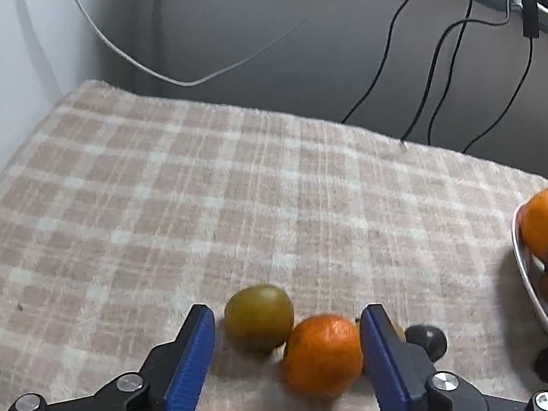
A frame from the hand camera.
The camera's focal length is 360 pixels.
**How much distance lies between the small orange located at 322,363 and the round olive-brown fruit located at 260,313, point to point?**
3.5 cm

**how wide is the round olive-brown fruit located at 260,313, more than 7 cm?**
No

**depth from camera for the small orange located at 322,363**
13.9 cm

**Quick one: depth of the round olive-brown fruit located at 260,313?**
15.3 cm

